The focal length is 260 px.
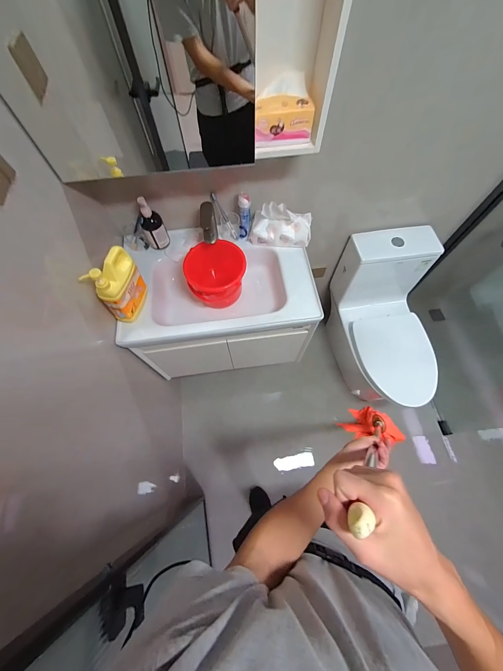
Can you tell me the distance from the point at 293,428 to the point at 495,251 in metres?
1.426

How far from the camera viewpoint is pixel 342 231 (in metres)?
1.340

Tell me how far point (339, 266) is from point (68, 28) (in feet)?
4.490

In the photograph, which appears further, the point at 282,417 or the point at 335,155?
the point at 282,417

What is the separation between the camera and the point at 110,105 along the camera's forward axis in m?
1.151

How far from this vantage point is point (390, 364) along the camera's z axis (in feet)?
4.317

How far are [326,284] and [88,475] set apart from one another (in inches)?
54.04

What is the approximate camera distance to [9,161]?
0.501 m

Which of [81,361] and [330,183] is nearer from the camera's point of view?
[81,361]

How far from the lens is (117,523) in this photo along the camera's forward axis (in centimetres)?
83.8

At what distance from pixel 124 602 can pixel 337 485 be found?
1.748ft

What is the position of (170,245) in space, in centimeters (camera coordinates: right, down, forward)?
(-31.1, -34.9, 100.0)

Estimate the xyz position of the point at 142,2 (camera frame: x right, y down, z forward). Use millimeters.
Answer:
(-423, -1289, 1004)

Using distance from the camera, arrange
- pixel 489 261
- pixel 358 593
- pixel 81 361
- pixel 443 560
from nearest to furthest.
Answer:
pixel 443 560 → pixel 358 593 → pixel 81 361 → pixel 489 261

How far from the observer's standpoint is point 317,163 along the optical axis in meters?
1.229

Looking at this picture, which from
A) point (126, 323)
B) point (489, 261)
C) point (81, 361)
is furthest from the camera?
point (489, 261)

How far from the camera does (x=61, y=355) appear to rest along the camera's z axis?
0.602m

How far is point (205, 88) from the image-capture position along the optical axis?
1215 mm

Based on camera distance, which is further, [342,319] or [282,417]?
[282,417]

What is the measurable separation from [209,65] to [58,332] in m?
1.215

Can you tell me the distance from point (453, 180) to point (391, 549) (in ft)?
4.347

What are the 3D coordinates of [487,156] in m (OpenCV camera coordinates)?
(0.872, -0.659, 0.957)

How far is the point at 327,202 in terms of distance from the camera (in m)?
1.309
